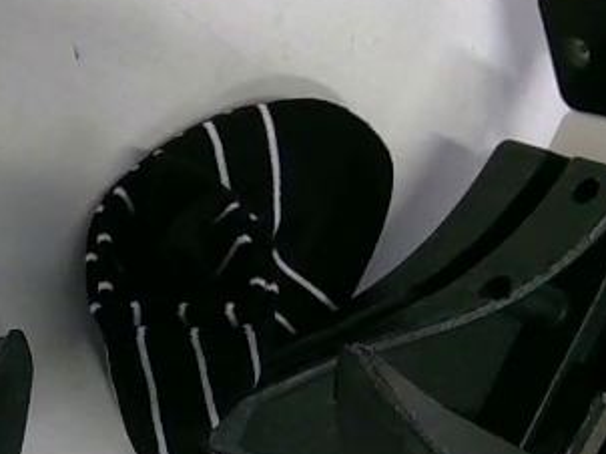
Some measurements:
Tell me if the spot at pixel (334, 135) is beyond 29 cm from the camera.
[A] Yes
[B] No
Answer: B
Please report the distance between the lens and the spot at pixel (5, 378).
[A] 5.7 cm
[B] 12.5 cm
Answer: B
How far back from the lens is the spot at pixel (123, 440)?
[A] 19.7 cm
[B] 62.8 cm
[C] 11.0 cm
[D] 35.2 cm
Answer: A
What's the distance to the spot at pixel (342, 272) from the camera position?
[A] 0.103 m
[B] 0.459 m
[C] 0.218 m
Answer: C
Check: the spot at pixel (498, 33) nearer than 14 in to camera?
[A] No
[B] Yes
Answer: B
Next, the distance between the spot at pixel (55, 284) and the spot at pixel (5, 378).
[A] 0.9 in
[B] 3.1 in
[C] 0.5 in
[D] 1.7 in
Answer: D
